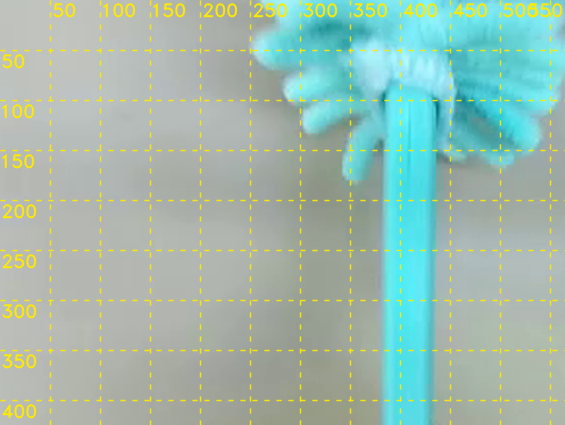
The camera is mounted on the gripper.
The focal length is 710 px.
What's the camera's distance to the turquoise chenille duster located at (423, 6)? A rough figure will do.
It's about 13 centimeters away.
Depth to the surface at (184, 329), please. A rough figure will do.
The depth is 23 centimeters.
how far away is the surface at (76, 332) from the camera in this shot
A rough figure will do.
Somewhere near 23 centimeters.
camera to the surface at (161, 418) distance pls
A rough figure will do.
23 centimeters, roughly.
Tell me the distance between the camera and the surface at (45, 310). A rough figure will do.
Close to 23 centimeters.
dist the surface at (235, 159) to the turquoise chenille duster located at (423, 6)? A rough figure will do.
11 centimeters
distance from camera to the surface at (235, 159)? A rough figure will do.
Roughly 23 centimeters from the viewpoint.
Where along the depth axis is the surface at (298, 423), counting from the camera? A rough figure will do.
About 23 centimeters from the camera.
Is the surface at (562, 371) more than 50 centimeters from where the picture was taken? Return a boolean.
False
